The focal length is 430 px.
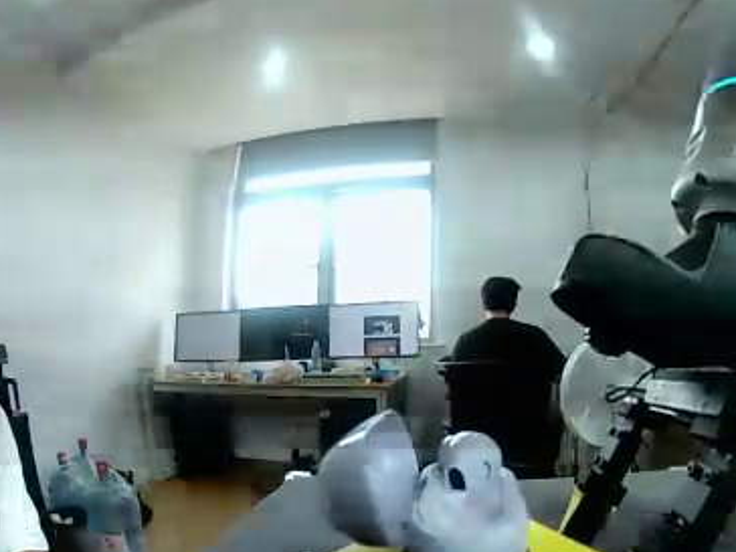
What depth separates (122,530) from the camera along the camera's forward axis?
55.42 inches

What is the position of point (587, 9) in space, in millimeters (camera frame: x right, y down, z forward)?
(995, -1468, 1691)

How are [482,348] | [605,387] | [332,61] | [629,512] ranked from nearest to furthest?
[629,512] < [605,387] < [482,348] < [332,61]

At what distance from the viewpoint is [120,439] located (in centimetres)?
226.6

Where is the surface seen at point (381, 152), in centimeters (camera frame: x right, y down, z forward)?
(6.6, -91.6, 308.0)

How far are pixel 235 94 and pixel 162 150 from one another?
746 millimetres

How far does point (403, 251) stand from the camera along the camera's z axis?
3.010 meters

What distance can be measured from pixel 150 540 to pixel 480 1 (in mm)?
3105

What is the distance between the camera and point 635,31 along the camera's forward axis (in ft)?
5.714

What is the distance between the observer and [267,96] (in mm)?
2674

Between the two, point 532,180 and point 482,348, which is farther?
point 532,180

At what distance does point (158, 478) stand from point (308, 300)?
1.704 meters

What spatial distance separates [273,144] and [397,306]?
1.767 meters

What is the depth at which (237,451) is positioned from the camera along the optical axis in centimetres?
301.2

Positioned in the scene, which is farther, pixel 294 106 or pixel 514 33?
pixel 294 106

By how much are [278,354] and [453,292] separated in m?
1.231

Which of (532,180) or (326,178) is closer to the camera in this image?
(532,180)

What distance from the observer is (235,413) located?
3.038 meters

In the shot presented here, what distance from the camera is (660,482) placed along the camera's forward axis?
0.475 metres

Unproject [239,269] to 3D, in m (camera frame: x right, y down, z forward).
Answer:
(-1.036, -0.079, 3.335)

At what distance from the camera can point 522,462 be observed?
64.39 inches

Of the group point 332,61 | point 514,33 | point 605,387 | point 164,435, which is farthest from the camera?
point 164,435

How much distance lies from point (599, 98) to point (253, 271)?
2827mm
